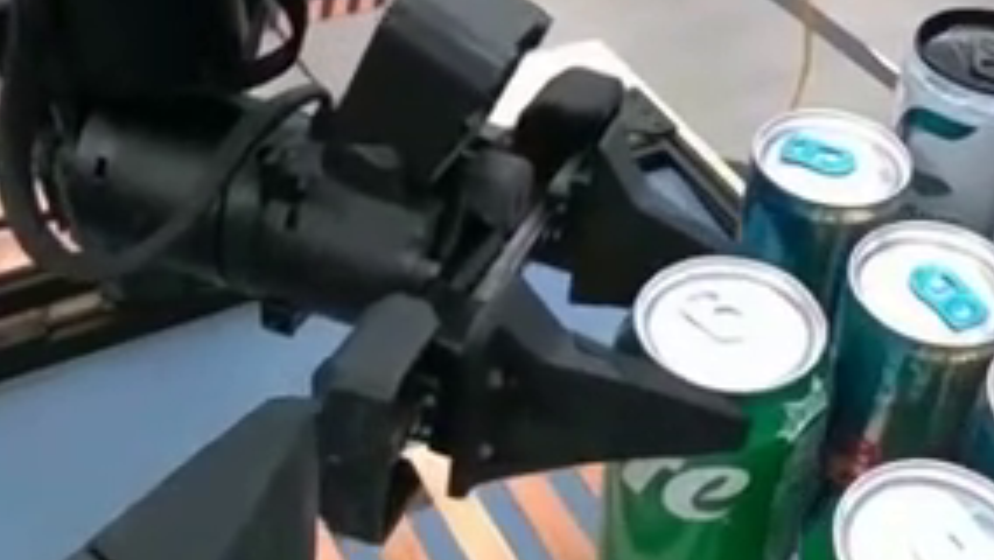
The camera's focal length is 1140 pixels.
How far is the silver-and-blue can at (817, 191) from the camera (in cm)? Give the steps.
Physical span: about 4.7 cm
Endpoints: (753, 146), (870, 229)
Span in the image = sqrt((870 - 753)^2 + (229 - 146)^2) = 143 px
Distance from the camera = focal length * physical span / span in the image = 1140 * 4.7 / 143 = 37.5 cm
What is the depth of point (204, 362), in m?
0.676
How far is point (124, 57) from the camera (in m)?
0.310
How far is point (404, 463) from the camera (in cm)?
29.1
